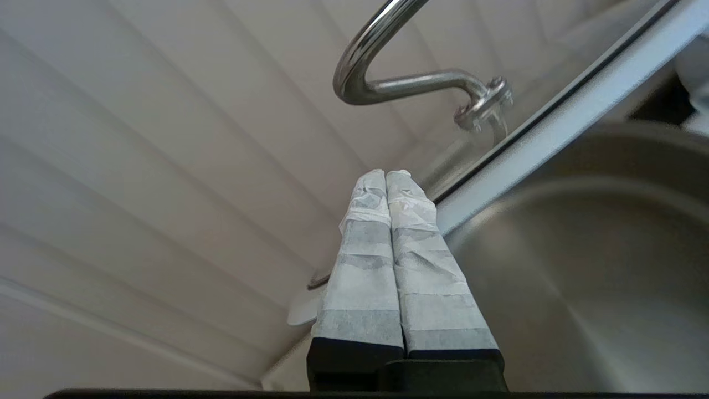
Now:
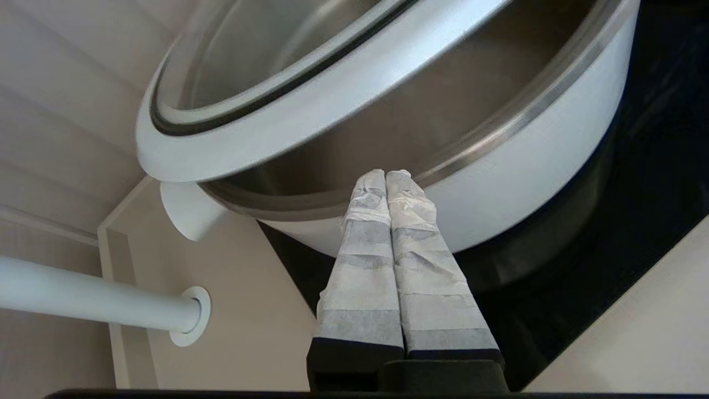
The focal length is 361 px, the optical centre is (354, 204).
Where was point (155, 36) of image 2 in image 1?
[338, 234]
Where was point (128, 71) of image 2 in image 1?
[314, 260]
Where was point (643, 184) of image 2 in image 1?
out of view
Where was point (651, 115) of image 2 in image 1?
out of view
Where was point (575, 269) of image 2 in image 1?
out of view
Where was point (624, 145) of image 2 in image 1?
out of view
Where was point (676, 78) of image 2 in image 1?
out of view
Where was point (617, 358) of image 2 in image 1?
out of view
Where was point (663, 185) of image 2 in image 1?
out of view
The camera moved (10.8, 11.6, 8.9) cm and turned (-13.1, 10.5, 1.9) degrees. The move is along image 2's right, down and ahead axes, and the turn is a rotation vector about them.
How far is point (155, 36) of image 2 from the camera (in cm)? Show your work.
In image 1: (338, 234)
Lens distortion: small
Without the rotation = (338, 234) rotated by (13.1, -10.5, -1.9) degrees = (269, 152)
Shift in y = 152 - 36 = 116 px
Pixels from centre = 152 - 204 = -52 px
Depth = (focal length * move down - pixels from centre * move ahead) / shift = (361 * 11.6 - (-52) * 8.9) / 116 = (4187.6 - (-462.8)) / 116 = 4650.4 / 116 = 40.1 cm
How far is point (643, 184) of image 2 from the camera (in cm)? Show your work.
In image 1: out of view, so can't triangulate
Estimated depth ~ 21.4 cm
